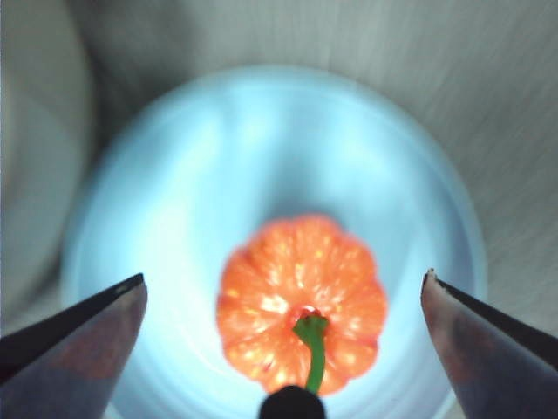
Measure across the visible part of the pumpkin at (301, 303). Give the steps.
Physical span ≈ 7.1 cm
Edge pixels: (217, 298), (387, 309)
Apparent span = √((387 - 217)² + (309 - 298)²) = 170 px
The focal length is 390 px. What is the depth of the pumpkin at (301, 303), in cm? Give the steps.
Depth = focal length · physical span / apparent span = 390 · 7.1 / 170 = 16.3 cm
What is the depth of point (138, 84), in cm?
22.4
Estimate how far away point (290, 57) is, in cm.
22.1
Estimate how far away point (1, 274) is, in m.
0.164
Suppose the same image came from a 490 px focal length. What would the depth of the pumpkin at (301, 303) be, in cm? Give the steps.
Depth = focal length · physical span / apparent span = 490 · 7.1 / 170 = 20.5 cm
